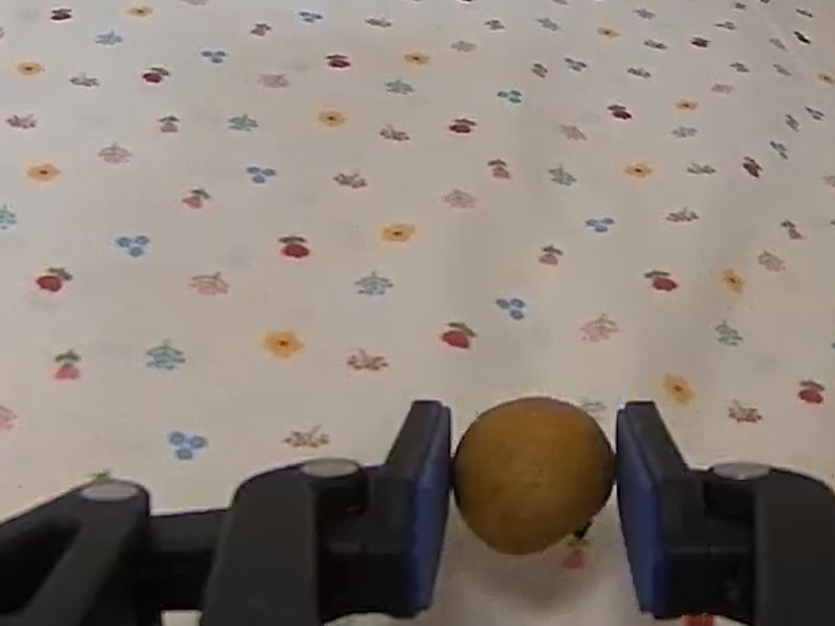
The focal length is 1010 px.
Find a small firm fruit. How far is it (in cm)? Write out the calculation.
Pixel: (533, 465)
Opposite edges: (497, 406), (565, 540)
Size in pixels = sqrt((565 - 497)^2 + (540 - 406)^2) = 150 px
Actual size ≈ 2.3 cm
Distance = focal length * actual size / size in pixels = 1010 * 2.3 / 150 = 15.5 cm
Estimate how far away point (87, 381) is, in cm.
18.1
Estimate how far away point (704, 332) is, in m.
0.239
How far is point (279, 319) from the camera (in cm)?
21.0
